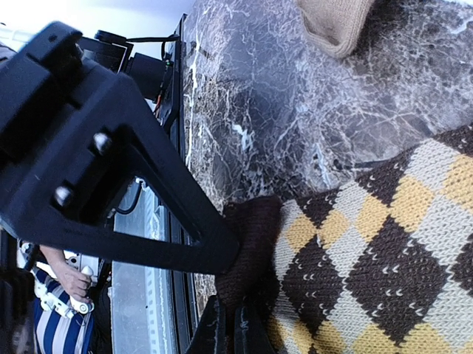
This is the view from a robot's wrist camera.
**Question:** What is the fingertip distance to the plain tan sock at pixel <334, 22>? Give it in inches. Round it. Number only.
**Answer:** 4

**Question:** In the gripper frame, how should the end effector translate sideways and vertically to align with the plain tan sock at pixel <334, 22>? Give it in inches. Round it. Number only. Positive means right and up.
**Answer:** (1, 4)

